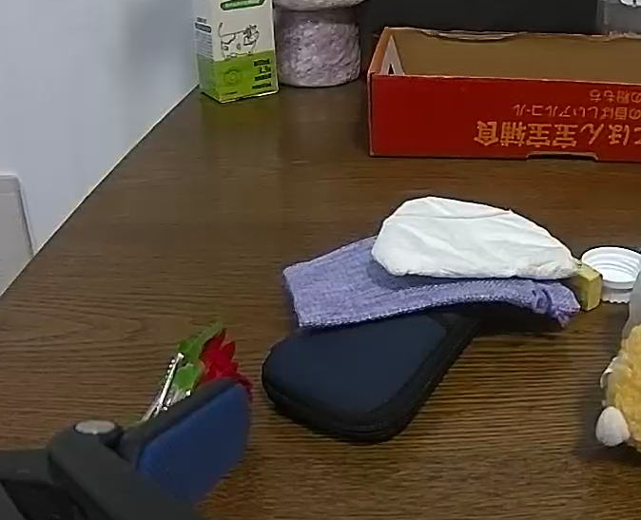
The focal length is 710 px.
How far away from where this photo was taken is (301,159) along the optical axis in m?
0.60

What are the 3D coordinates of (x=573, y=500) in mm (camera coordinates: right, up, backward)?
(95, -96, -255)

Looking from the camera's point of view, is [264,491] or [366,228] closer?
[264,491]

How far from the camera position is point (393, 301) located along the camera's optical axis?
0.33 metres

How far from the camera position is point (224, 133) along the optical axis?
675mm

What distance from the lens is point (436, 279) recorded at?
0.34 meters

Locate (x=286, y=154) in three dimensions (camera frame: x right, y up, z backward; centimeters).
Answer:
(-3.0, 9.1, -61.3)

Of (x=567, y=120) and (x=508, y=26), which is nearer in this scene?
(x=567, y=120)

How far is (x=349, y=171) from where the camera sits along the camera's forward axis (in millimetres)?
570

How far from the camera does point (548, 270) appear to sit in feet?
1.14

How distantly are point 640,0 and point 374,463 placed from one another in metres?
0.64

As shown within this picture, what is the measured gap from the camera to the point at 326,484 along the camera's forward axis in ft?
0.91

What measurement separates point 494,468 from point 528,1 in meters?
0.60

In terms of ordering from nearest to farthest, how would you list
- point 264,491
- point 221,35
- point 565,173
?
point 264,491 → point 565,173 → point 221,35

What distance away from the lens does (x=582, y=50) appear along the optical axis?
2.377 feet

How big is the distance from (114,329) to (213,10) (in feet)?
1.46

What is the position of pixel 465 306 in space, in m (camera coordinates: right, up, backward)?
(0.069, -0.023, -0.336)

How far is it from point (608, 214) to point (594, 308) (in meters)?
0.14

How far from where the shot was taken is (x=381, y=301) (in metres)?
0.33

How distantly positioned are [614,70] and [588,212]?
338 mm

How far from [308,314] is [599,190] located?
0.980 ft

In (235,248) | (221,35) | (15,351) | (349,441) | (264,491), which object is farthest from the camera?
(221,35)

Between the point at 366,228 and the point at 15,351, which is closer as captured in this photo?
the point at 15,351
